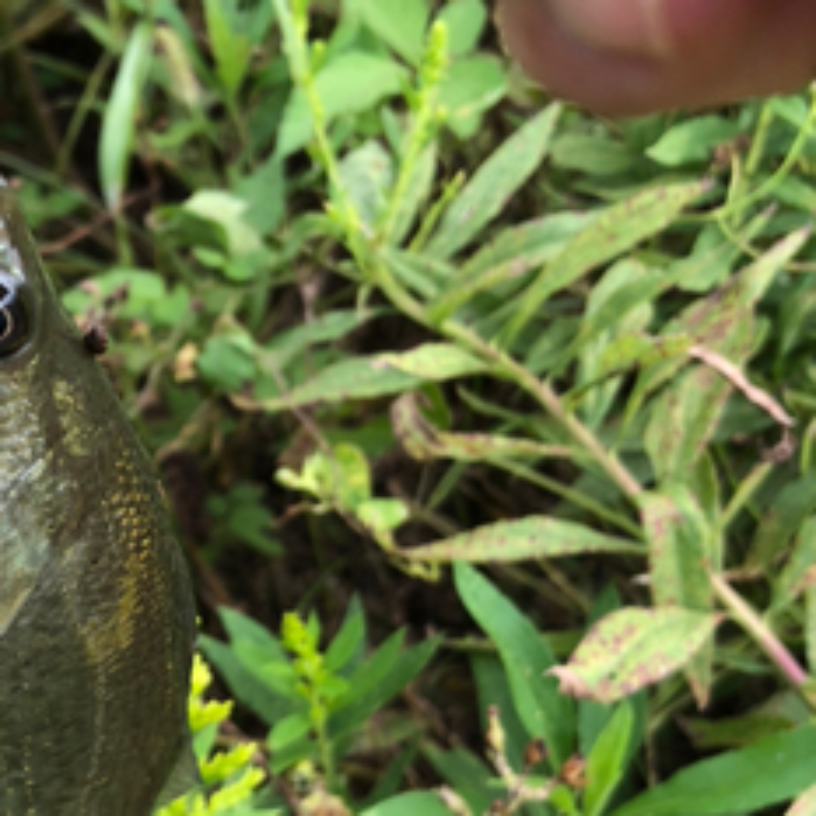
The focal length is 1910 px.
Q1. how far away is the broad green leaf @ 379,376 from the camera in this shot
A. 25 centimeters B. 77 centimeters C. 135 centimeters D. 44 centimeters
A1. D.

